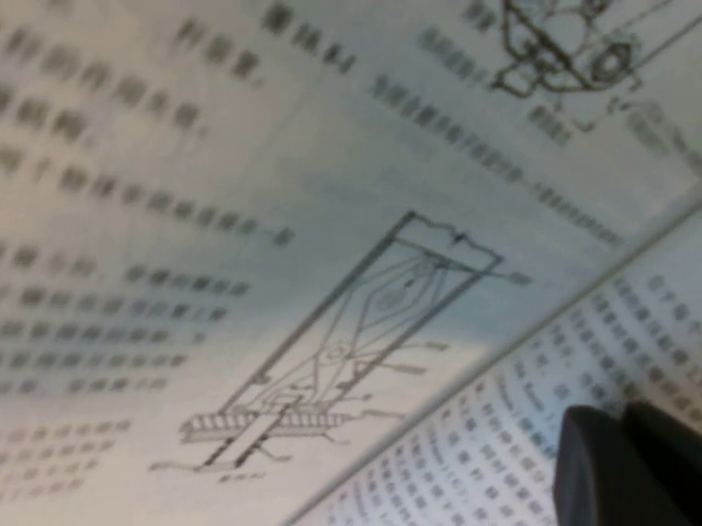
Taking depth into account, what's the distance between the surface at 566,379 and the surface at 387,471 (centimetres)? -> Around 4.4 centimeters.
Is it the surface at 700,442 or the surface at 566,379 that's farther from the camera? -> The surface at 566,379.
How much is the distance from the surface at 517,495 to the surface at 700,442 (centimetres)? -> Around 4.0 centimeters.
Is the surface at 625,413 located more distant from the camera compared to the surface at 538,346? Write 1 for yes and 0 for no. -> 0
